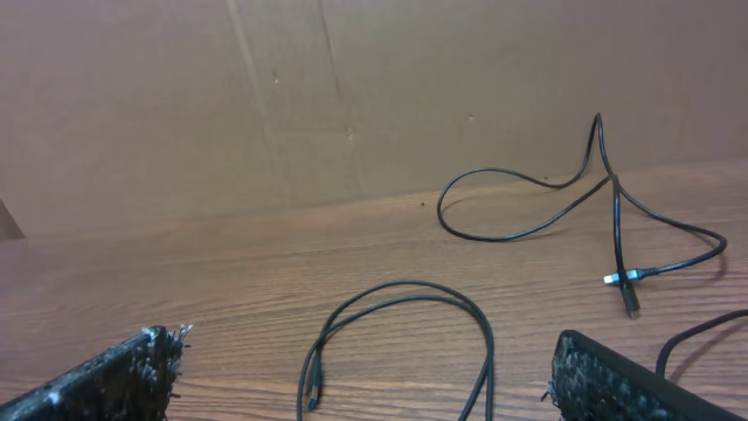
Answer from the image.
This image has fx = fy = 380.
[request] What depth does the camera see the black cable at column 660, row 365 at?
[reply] 272 millimetres
